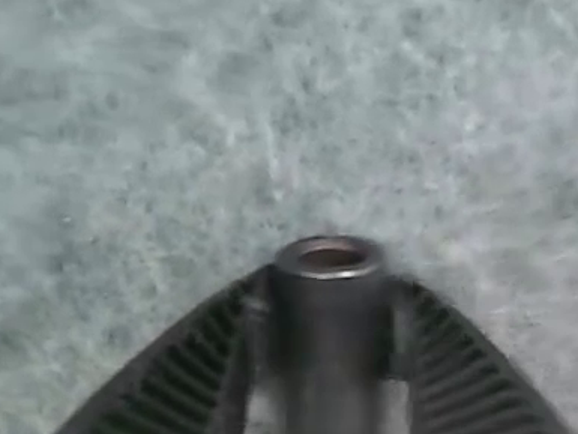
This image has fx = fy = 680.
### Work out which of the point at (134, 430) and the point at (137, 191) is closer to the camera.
The point at (134, 430).

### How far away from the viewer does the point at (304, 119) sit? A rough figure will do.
120 mm.

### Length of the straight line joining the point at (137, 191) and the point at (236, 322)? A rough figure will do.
28 mm.

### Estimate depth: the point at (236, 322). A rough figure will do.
117 mm.

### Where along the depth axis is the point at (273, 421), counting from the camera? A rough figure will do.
130 mm.

